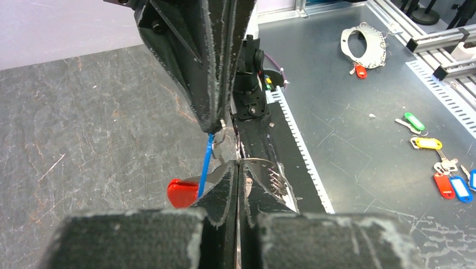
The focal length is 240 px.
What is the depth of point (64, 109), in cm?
59.0
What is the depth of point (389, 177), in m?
0.45
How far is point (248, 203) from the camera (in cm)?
8.4
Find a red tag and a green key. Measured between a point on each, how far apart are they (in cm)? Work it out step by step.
Red tag: pixel (442, 179), depth ≈ 43.8 cm
Green key: pixel (410, 117), depth ≈ 51.3 cm
Gap across the image ≈ 11.8 cm
Depth gap = 51.3 − 43.8 = 7.5 cm
Straight-line distance = √(gap across the image² + depth gap²) = √(11.8² + 7.5²) = 14.0 cm
